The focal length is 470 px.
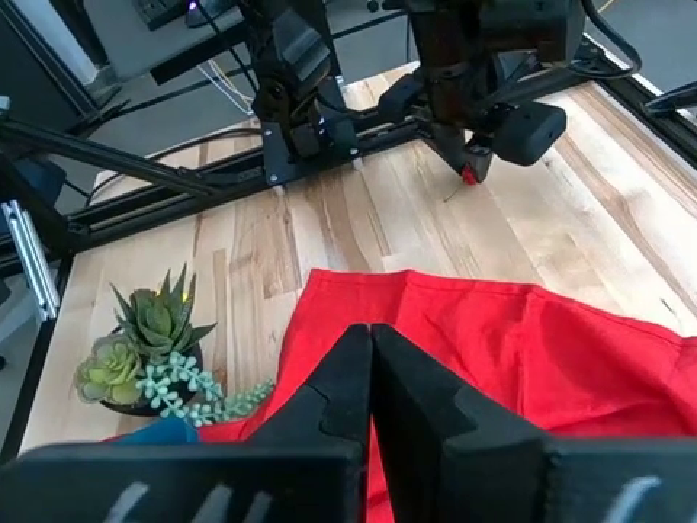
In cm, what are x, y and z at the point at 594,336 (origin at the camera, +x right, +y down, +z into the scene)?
(19.2, 5.8, 37.6)

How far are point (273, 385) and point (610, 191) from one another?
1.258ft

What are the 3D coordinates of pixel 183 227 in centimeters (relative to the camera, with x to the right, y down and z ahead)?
(-22.1, -4.6, 62.1)

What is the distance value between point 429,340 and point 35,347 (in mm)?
466

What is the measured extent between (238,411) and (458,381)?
37.9 centimetres

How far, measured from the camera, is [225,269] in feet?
1.81

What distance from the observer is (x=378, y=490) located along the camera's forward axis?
0.35 metres

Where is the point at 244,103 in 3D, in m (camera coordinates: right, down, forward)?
(-0.536, -0.811, 2.404)

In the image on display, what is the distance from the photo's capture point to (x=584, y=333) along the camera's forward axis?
38.1cm

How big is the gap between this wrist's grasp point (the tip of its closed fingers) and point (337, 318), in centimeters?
35.7

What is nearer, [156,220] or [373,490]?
[373,490]

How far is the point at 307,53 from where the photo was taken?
0.50 m

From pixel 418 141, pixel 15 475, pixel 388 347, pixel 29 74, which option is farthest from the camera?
pixel 29 74

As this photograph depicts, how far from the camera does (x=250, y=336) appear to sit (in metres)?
0.48

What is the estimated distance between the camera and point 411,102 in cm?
49.3

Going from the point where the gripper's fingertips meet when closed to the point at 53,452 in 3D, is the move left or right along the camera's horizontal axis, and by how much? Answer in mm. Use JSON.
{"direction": "left", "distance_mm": 28}

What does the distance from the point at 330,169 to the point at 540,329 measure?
336 millimetres

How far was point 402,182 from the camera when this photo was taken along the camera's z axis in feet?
1.86

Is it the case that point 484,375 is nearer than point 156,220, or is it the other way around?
point 484,375

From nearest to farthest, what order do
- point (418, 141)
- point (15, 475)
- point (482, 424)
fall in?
point (15, 475) < point (482, 424) < point (418, 141)

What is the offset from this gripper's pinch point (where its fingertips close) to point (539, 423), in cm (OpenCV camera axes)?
(13.2, 9.9, 23.7)

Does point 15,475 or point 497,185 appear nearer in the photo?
point 15,475

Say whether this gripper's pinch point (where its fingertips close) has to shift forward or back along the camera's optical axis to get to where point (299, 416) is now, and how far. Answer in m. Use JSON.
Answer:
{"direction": "back", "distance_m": 0.046}

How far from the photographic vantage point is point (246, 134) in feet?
2.37

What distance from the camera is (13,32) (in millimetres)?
2430

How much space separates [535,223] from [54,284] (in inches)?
23.66

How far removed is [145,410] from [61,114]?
9.612 feet
